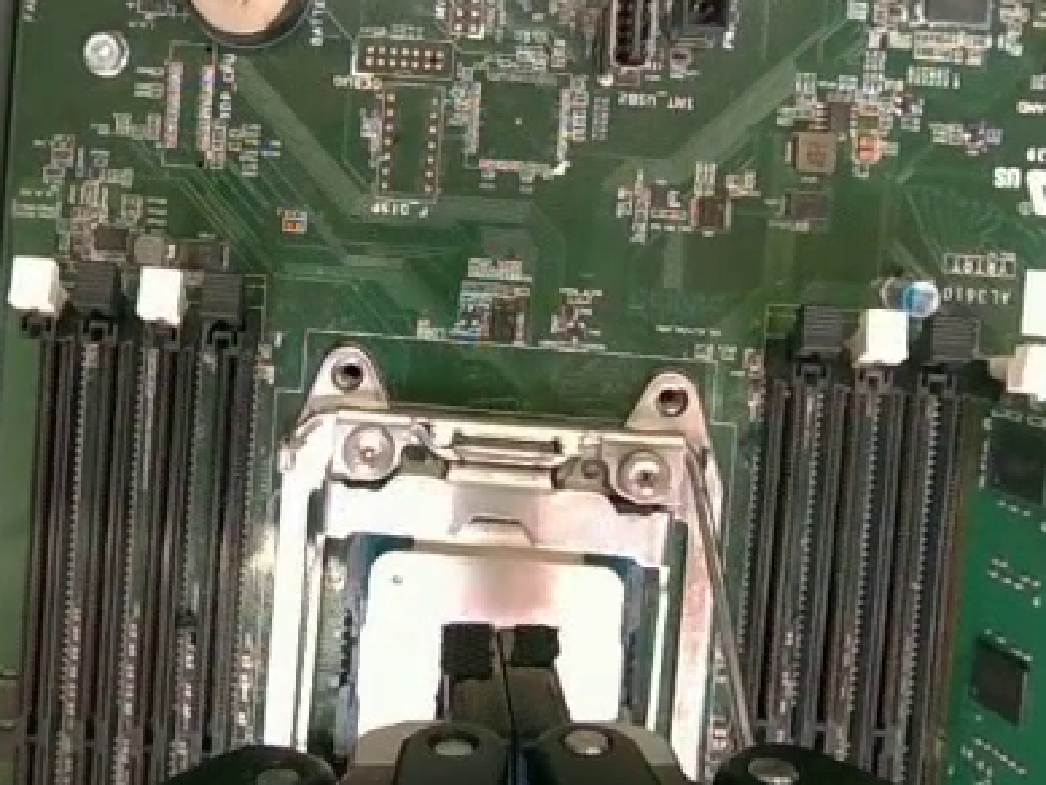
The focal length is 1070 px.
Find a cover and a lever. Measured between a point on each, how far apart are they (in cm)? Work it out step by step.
Cover: at (490, 458), depth: about 17.9 cm
Lever: at (719, 584), depth: about 18.2 cm
Offset in the image plane: about 4.5 cm
Depth offset = 18.2 - 17.9 = 0.3 cm
Distance = sqrt(offset in the image plane^2 + depth offset^2) = sqrt(4.5^2 + 0.3^2) = 4.5 cm
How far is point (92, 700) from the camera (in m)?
0.185
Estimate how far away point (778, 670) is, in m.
0.183
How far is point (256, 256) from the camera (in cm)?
18.5
